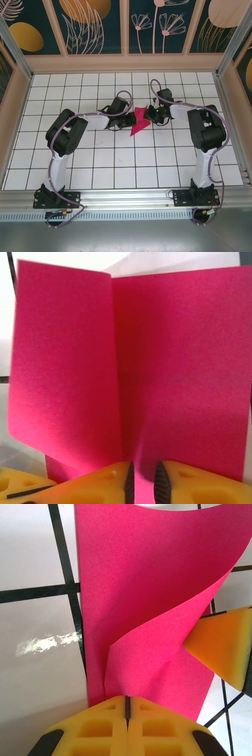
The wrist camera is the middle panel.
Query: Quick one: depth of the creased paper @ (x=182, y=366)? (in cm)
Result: About 7.7 centimeters.
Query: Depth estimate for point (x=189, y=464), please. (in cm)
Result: Depth: 8.3 centimeters.
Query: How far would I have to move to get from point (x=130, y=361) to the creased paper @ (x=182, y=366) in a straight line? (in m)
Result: Approximately 0.019 meters.
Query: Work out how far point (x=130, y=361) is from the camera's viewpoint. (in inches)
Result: Its depth is about 3.5 inches.
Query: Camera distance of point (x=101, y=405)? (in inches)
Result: I'd say 3.6 inches.
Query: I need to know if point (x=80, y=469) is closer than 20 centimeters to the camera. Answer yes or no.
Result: yes
